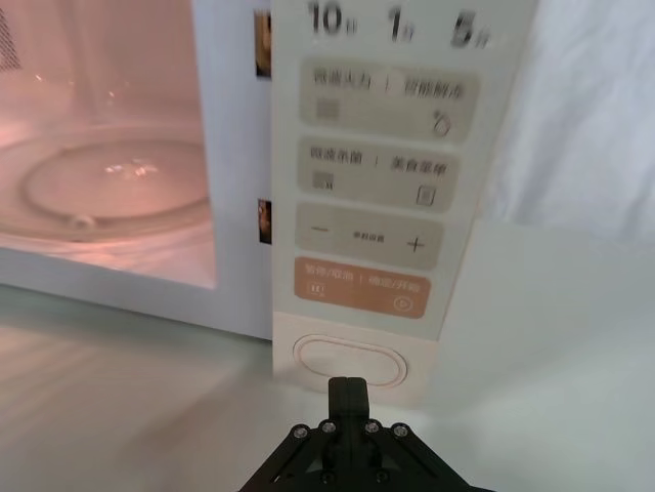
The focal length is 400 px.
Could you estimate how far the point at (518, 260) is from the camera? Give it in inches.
Approximately 14.4 in.
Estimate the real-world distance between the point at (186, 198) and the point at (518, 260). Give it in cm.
Around 29.3 cm.
